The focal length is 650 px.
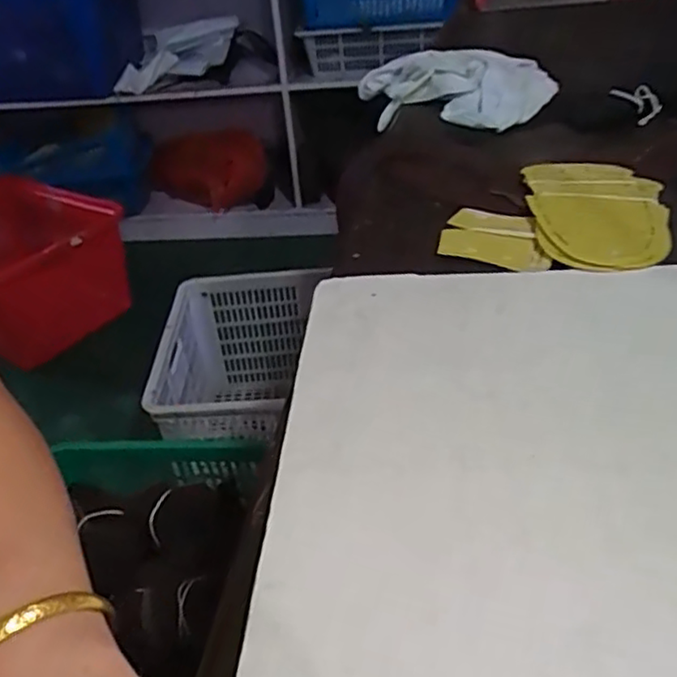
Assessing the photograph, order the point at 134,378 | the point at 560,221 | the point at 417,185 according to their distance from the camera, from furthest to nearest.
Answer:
the point at 134,378
the point at 417,185
the point at 560,221

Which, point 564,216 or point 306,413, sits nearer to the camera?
point 306,413

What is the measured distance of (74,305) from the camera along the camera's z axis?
172.4 centimetres

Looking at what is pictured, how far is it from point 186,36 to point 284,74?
38.0 centimetres

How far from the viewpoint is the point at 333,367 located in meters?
0.398

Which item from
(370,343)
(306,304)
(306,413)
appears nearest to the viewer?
(306,413)

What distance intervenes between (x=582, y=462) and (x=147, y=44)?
2421 mm

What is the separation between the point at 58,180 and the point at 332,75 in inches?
39.98

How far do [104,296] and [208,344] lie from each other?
44.0cm

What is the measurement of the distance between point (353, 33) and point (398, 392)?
187.2cm

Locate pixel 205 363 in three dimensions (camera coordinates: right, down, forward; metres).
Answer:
(-0.303, 0.057, 1.477)

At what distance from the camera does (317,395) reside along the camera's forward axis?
0.377 m

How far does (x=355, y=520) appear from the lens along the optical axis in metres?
0.311

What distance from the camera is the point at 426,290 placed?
46.2 centimetres

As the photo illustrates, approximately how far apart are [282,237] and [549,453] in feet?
6.493

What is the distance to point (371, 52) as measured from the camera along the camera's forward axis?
1983mm

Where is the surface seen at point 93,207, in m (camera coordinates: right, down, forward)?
(-0.692, -0.371, 1.817)

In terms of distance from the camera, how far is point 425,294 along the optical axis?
0.457m

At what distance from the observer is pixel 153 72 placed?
2.186 m

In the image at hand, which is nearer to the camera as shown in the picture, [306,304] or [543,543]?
[543,543]

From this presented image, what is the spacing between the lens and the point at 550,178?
1.913 feet

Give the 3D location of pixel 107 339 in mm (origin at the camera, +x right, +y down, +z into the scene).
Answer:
(-603, 2, 1683)

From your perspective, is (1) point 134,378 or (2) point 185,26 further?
(2) point 185,26
